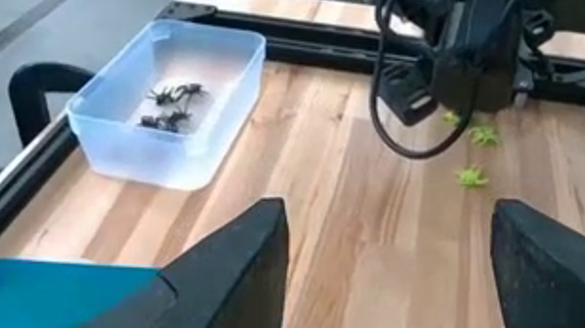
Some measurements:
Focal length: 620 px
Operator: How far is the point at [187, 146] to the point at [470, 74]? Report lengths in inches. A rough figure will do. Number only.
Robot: 9
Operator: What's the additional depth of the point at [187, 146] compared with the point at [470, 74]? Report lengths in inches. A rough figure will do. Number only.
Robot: 4
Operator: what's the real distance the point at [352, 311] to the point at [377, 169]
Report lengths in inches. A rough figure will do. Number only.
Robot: 6
